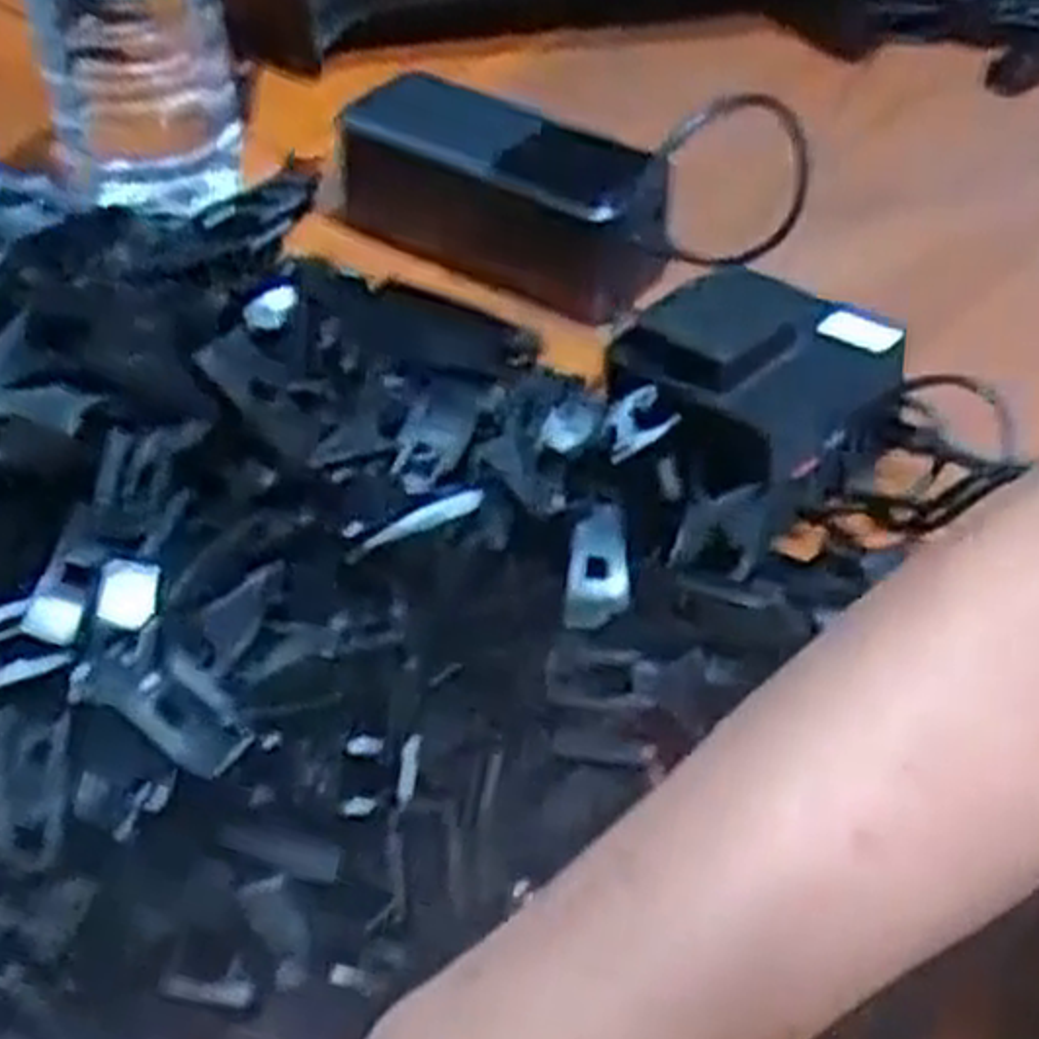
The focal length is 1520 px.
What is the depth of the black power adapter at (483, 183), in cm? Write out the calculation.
Opposite edges: (338, 133), (666, 256)
True size ~ 13.8 cm
Size in the image = sqrt((666 - 338)**2 + (256 - 133)**2) = 350 px
Depth = focal length * true size / size in the image = 1520 * 13.8 / 350 = 59.9 cm
